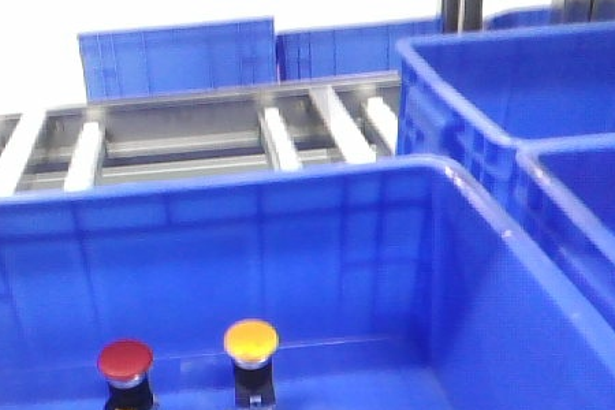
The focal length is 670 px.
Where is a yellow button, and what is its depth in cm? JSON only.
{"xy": [250, 340], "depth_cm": 46.8}
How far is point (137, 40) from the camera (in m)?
1.382
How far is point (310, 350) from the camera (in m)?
0.569
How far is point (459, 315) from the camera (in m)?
0.470
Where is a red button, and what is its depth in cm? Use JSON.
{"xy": [123, 360], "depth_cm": 46.5}
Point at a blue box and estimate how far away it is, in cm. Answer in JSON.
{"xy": [205, 56], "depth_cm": 140.5}
